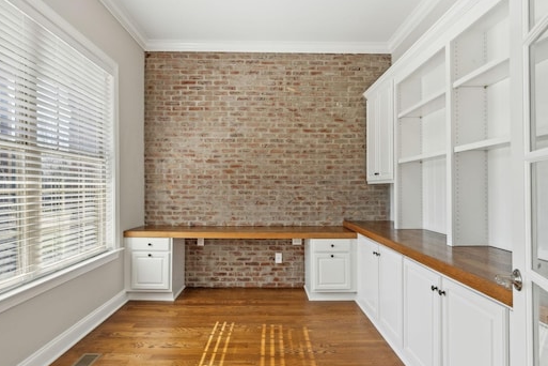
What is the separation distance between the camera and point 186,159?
13.8ft

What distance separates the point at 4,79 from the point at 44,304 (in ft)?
4.81

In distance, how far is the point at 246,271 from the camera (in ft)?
14.0

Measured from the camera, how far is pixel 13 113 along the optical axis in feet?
6.95

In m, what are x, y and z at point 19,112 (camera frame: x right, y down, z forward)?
(-1.60, -0.44, 2.18)

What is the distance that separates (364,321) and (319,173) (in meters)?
1.79

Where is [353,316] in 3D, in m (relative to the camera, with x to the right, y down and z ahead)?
(0.76, 1.27, 3.26)

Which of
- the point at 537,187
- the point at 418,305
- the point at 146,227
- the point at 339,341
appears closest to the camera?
the point at 537,187

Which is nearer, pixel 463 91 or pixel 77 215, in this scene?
pixel 463 91

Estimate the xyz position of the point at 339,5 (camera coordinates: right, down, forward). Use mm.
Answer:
(633, -1713, 3394)

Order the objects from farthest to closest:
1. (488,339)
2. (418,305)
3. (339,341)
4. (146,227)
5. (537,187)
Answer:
1. (146,227)
2. (339,341)
3. (418,305)
4. (488,339)
5. (537,187)

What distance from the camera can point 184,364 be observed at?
237 centimetres

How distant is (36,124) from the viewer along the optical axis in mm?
2360

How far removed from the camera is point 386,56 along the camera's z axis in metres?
4.31

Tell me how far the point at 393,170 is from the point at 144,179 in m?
2.86

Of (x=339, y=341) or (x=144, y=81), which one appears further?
(x=144, y=81)

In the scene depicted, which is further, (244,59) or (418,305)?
(244,59)

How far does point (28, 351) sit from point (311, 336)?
1994 mm

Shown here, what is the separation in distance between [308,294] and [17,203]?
9.44 ft

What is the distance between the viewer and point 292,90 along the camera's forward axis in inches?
167

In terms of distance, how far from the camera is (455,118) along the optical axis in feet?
7.73

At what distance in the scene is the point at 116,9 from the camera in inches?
132

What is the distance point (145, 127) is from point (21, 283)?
2.43 m
